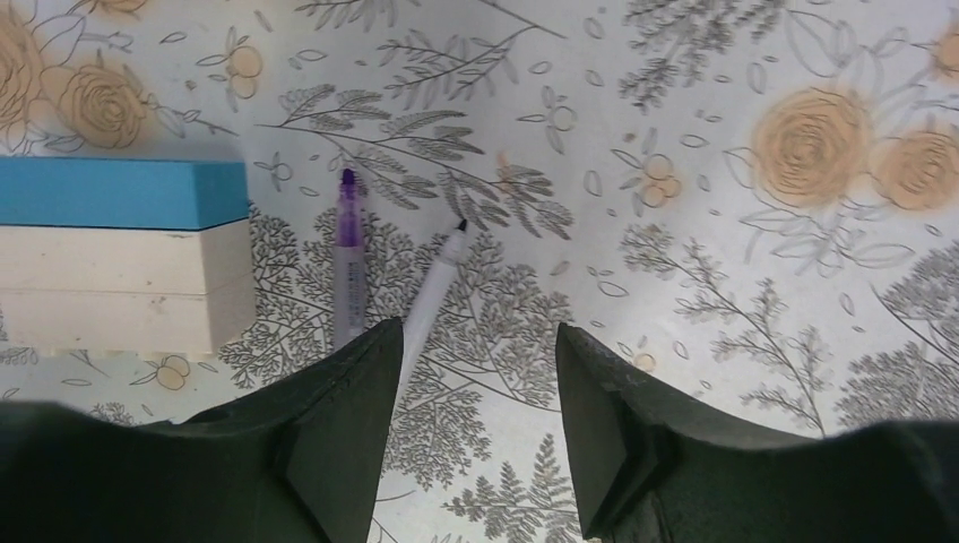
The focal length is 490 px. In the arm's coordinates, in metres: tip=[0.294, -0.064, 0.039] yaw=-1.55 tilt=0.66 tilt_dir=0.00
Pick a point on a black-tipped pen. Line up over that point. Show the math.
Black-tipped pen: at (435, 277)
Spot straight below the gripper: (474, 310)
Gap right in the image ≈ -0.013 m
Gap up in the image ≈ 0.014 m
Image right, in the arm's axes = (cos(yaw), sin(yaw)) = (cos(-1.55), sin(-1.55)) = (0.021, -1.000)
Image up, in the arm's axes = (-sin(yaw), cos(yaw)) = (1.000, 0.021)
Move = gap right * image right + gap up * image up = -0.013 * (0.021, -1.000) + 0.014 * (1.000, 0.021) = (0.014, 0.013) m
Target = tip + move = (0.294, -0.064) + (0.014, 0.013) = (0.308, -0.051) m
Distance to move = sqrt(0.014^2 + 0.013^2) = 0.019 m
Lined up already (within 0.02 m)? 0.019 < 0.02, so yes
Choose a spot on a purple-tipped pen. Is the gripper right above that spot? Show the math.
Purple-tipped pen: at (350, 266)
Spot straight below the gripper: (474, 310)
Gap right in the image ≈ -0.042 m
Gap up in the image ≈ 0.019 m
Image right, in the arm's axes = (cos(yaw), sin(yaw)) = (cos(-1.55), sin(-1.55)) = (0.021, -1.000)
Image up, in the arm's axes = (-sin(yaw), cos(yaw)) = (1.000, 0.021)
Move = gap right * image right + gap up * image up = -0.042 * (0.021, -1.000) + 0.019 * (1.000, 0.021) = (0.018, 0.042) m
Target = tip + move = (0.294, -0.064) + (0.018, 0.042) = (0.312, -0.022) m
Distance to move = sqrt(0.018^2 + 0.042^2) = 0.046 m
Lined up (within 0.02 m)? 0.046 >= 0.02, so no
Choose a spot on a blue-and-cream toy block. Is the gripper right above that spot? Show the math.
Blue-and-cream toy block: at (114, 273)
Spot straight below the gripper: (474, 310)
Gap right in the image ≈ -0.107 m
Gap up in the image ≈ 0.021 m
Image right, in the arm's axes = (cos(yaw), sin(yaw)) = (cos(-1.55), sin(-1.55)) = (0.021, -1.000)
Image up, in the arm's axes = (-sin(yaw), cos(yaw)) = (1.000, 0.021)
Move = gap right * image right + gap up * image up = -0.107 * (0.021, -1.000) + 0.021 * (1.000, 0.021) = (0.019, 0.107) m
Target = tip + move = (0.294, -0.064) + (0.019, 0.107) = (0.313, 0.043) m
Distance to move = sqrt(0.019^2 + 0.107^2) = 0.109 m
Lined up (within 0.02 m)? 0.109 >= 0.02, so no
